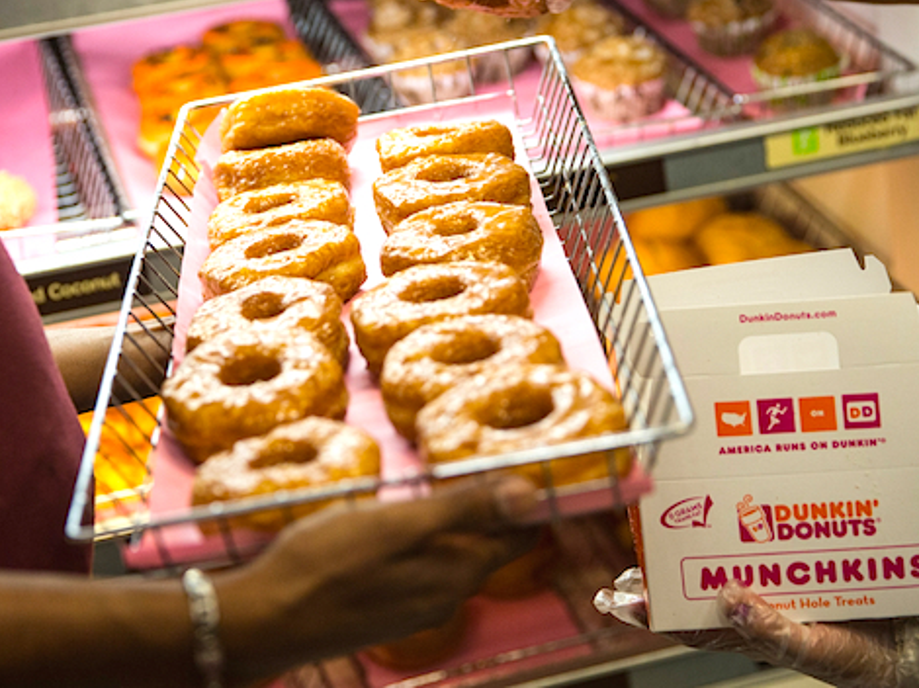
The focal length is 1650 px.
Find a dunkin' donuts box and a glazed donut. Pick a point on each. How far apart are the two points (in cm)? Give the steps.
Dunkin' donuts box: pixel (810, 446), depth ≈ 82.1 cm
Glazed donut: pixel (525, 421), depth ≈ 74.4 cm
Gap in the image plane ≈ 14.8 cm
Depth gap = 82.1 − 74.4 = 7.7 cm
Total distance = √(gap in the image plane² + depth gap²) = √(14.8² + 7.7²) = 16.7 cm
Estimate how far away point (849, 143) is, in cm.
138.4
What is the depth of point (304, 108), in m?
1.025
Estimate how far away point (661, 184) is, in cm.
135.0
